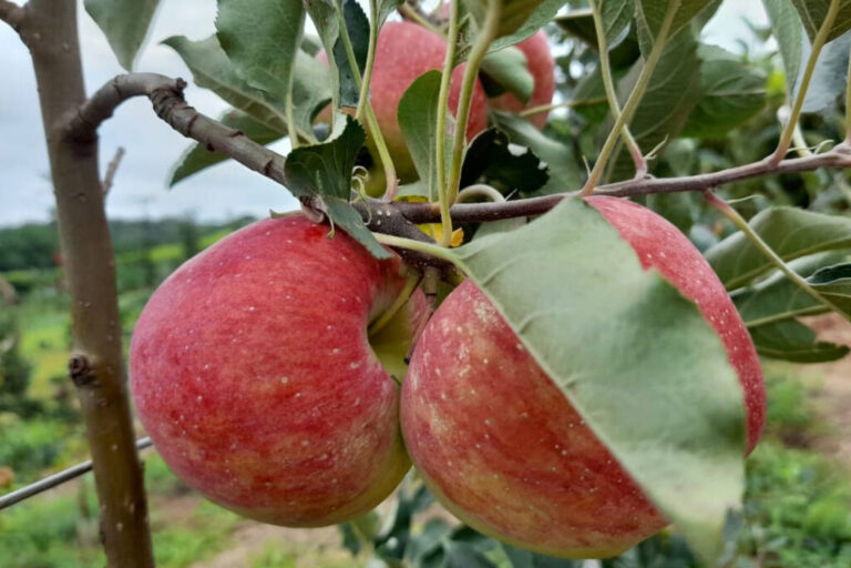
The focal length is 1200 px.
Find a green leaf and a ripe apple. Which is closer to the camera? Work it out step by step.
Green leaf: at (648, 368), depth ≈ 21.9 cm
Ripe apple: at (534, 424), depth ≈ 26.7 cm
Comparison: 21.9 < 26.7
Closer: green leaf
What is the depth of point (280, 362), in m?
0.287
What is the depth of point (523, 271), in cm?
23.9
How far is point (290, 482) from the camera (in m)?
0.294
